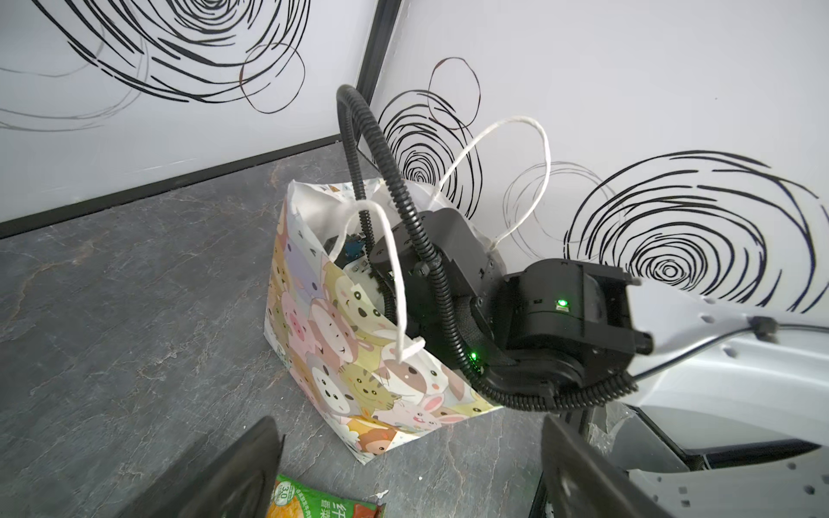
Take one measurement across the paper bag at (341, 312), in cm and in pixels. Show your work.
Real size ≈ 21.1 cm
Opposite edges: (279, 217), (422, 435)
Apparent size = sqrt((422 - 279)^2 + (435 - 217)^2) = 261 px
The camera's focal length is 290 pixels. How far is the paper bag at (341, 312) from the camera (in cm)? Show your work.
Distance = focal length * real size / apparent size = 290 * 21.1 / 261 = 23.4 cm
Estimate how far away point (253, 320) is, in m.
0.404
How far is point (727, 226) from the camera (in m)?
0.415
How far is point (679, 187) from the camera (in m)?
0.428
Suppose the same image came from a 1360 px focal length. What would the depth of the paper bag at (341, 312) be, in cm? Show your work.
Distance = focal length * real size / apparent size = 1360 * 21.1 / 261 = 109.9 cm
